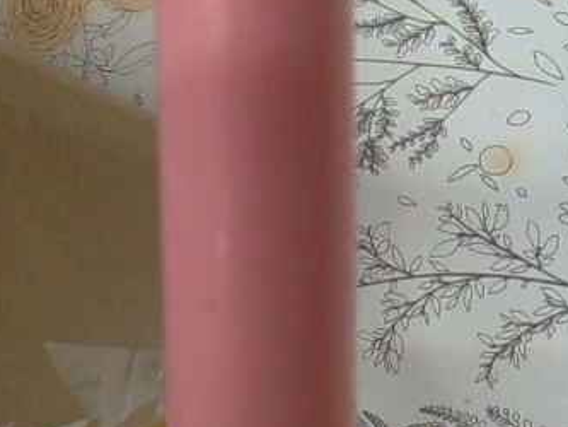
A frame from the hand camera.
Question: does the camera sit more than 2 centimetres from the stick at pixel (x=256, y=135)
Return a boolean.
Answer: True

Question: Depth of the point at (x=125, y=16) from the viewer?
Answer: 23.7 centimetres

Question: How far do you reckon the stick at pixel (x=256, y=135) is from the point at (x=125, y=16)?
Answer: 21.4 centimetres

